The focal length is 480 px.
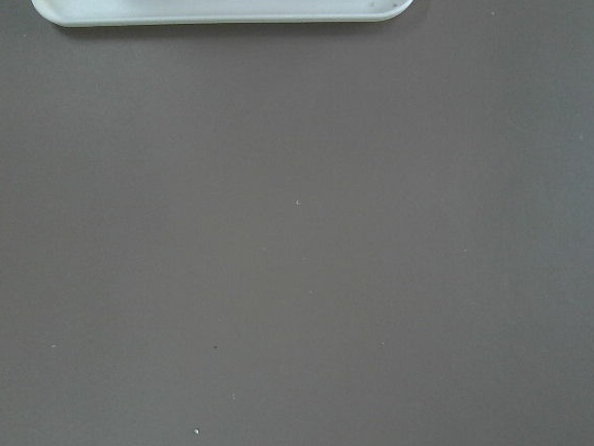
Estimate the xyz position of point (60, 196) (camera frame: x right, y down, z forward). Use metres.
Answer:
(-0.184, -0.020, 0.374)

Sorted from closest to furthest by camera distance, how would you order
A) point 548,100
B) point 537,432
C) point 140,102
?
point 537,432, point 548,100, point 140,102

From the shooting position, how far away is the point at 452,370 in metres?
0.335

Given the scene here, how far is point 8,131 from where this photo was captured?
0.384 metres

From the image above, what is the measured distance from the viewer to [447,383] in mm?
335

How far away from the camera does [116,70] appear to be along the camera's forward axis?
38.1 centimetres

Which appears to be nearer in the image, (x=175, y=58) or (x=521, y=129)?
(x=521, y=129)

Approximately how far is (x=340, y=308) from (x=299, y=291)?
32 millimetres

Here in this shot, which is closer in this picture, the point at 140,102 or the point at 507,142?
the point at 507,142

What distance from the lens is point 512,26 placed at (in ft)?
1.173

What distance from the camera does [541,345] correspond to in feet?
1.089

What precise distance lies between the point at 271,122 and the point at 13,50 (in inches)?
8.72

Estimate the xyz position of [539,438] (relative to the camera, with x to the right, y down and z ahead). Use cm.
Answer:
(16.7, 14.8, 32.5)

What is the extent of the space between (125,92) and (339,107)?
6.64 inches

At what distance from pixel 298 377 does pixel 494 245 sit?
0.555 feet

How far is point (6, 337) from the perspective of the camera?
0.366 meters

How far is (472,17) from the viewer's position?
0.361 metres

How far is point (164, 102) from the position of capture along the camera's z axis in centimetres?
37.5

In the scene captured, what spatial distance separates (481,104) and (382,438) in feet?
0.822

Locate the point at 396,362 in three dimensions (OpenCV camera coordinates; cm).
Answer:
(7.1, 9.9, 33.9)

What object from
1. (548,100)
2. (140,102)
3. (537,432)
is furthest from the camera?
(140,102)

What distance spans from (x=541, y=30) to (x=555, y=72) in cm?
3.4

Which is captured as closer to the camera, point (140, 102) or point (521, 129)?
point (521, 129)
